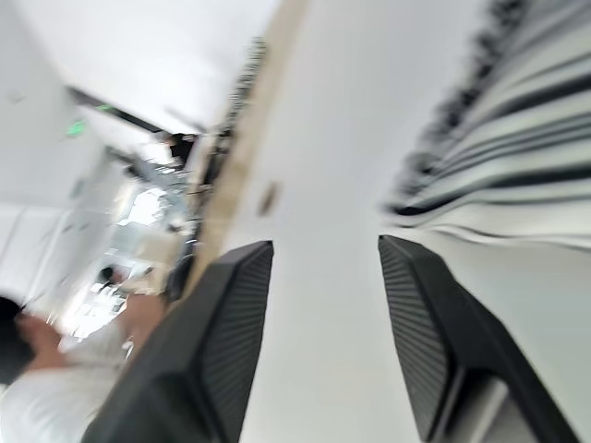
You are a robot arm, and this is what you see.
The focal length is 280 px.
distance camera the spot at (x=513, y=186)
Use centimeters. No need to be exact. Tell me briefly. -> The camera is separated from the spot at (x=513, y=186) by 11 cm.
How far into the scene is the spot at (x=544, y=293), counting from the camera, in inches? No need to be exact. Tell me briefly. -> The spot at (x=544, y=293) sits 4 in from the camera.
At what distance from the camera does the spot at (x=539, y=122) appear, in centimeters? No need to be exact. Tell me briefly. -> The z-distance from the camera to the spot at (x=539, y=122) is 11 cm.
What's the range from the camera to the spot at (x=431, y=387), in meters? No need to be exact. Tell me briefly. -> The camera sees the spot at (x=431, y=387) at a depth of 0.06 m.
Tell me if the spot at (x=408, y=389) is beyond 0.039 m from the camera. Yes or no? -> yes
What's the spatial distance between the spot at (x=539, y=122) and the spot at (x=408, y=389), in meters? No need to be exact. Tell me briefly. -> Between the spot at (x=539, y=122) and the spot at (x=408, y=389), the distance is 0.12 m.
